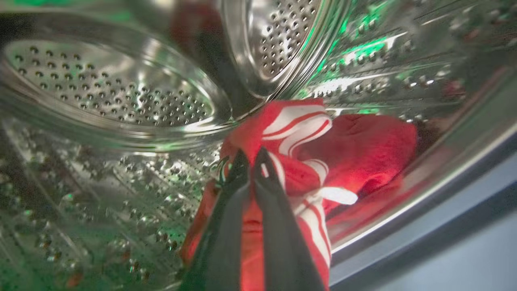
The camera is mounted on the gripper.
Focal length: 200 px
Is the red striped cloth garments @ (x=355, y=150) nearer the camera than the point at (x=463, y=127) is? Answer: no
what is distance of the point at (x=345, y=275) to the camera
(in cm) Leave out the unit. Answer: 15.9
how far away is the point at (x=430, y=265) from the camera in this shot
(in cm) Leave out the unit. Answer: 13.4
